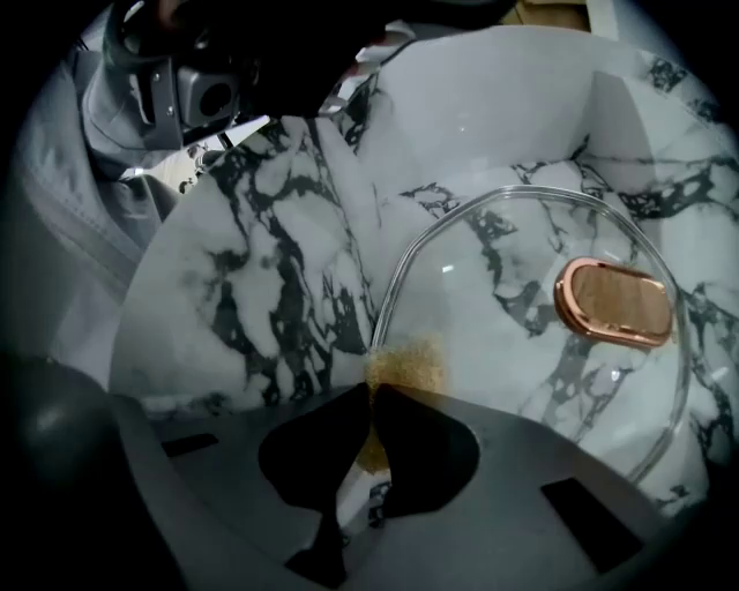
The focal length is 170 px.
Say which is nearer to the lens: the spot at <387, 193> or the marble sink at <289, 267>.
the marble sink at <289, 267>
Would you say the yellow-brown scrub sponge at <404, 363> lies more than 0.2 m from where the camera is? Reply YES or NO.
NO
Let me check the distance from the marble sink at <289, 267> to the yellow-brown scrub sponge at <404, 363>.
0.100 m
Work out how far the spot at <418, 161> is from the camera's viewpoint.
0.186 m
